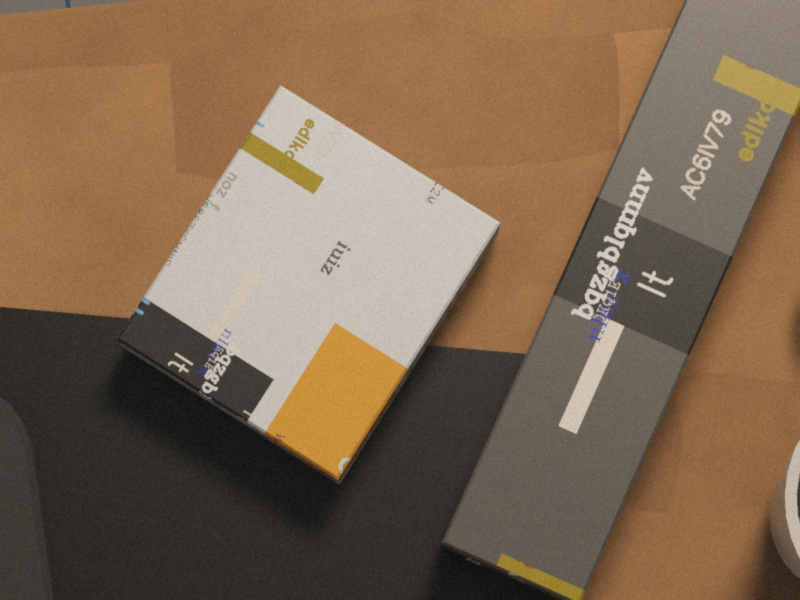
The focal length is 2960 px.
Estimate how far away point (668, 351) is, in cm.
83.3
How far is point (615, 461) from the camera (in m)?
0.830
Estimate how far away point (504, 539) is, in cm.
82.7
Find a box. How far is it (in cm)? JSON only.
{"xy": [309, 284], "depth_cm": 84.7}
